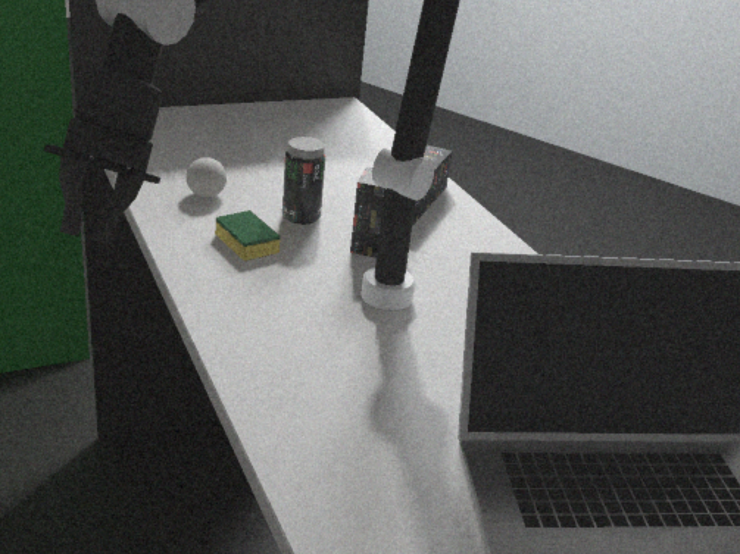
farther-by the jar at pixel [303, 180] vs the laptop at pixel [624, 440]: 1.2 ft
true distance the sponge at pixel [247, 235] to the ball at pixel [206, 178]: 0.6 ft
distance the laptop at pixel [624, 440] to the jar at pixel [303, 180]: 2.1 ft
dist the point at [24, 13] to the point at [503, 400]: 5.0 ft
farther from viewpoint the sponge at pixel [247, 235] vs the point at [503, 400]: The sponge at pixel [247, 235]
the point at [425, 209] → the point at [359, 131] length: 1.2 ft
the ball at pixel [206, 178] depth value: 4.8 ft
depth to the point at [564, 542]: 2.9 ft
